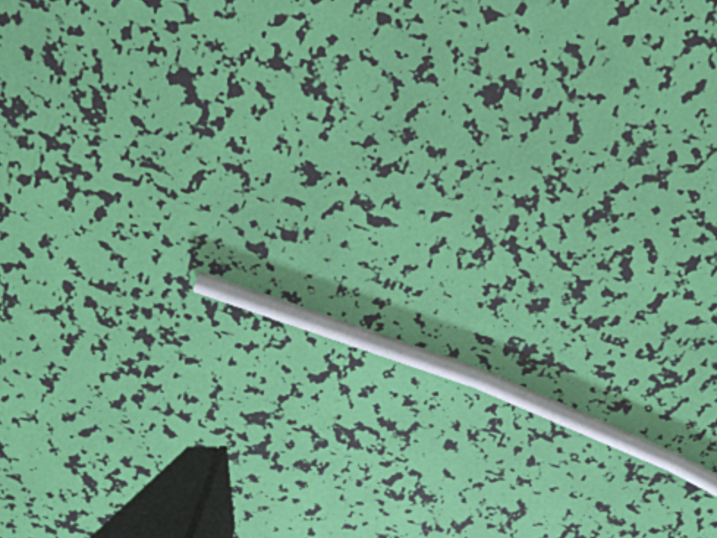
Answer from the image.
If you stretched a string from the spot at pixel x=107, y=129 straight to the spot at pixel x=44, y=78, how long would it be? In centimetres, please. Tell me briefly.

2.0 centimetres or so.

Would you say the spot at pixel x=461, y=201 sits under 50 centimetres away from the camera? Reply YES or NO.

YES

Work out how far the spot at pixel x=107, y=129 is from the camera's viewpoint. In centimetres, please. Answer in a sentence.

It's about 25.1 centimetres away.

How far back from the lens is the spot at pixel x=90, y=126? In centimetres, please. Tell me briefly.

Maybe 25.1 centimetres.

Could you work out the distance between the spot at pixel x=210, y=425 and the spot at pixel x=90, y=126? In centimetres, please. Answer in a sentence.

My estimate is 9.6 centimetres.

